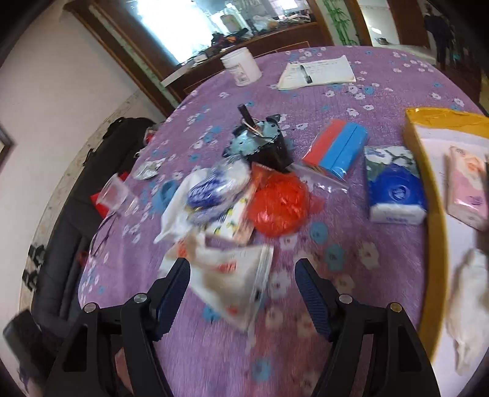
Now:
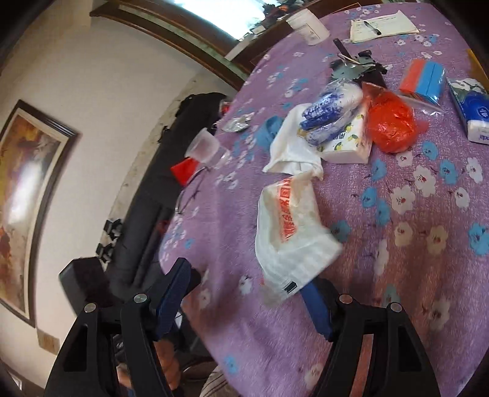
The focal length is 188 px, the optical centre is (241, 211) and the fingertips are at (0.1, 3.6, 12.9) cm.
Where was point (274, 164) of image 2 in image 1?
[164, 235]
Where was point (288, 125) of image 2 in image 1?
[179, 196]
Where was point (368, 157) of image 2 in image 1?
[248, 240]
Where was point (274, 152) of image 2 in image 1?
[164, 223]
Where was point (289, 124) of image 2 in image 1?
[180, 196]
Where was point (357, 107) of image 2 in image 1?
[242, 191]
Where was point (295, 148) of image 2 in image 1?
[184, 222]
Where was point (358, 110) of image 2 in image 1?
[243, 193]
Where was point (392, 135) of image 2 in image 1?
[271, 225]
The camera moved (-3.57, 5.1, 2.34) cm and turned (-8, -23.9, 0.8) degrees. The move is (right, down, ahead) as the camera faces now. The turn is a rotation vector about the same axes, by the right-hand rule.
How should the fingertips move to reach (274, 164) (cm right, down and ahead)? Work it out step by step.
Same point in image 1: (164, 235)
Lens distortion: too large to triangulate
Estimated depth ~ 20.3 cm
Right of the camera ~ 3.7 cm
Down from the camera ~ -5.3 cm
From the fingertips = (right, down, depth) - fingertips = (3.7, -5.3, 20.3) - (0.1, 3.6, 12.9) = (3.6, -8.9, 7.4) cm
Between the fingers? no
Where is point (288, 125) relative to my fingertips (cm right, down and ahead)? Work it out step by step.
Same point in image 1: (179, 196)
Lens distortion: too large to triangulate
Estimated depth ~ 19.5 cm
Right of the camera ~ 5.4 cm
Down from the camera ~ -9.8 cm
From the fingertips = (right, down, depth) - fingertips = (5.4, -9.8, 19.5) - (0.1, 3.6, 12.9) = (5.3, -13.4, 6.6) cm
Between the fingers? no
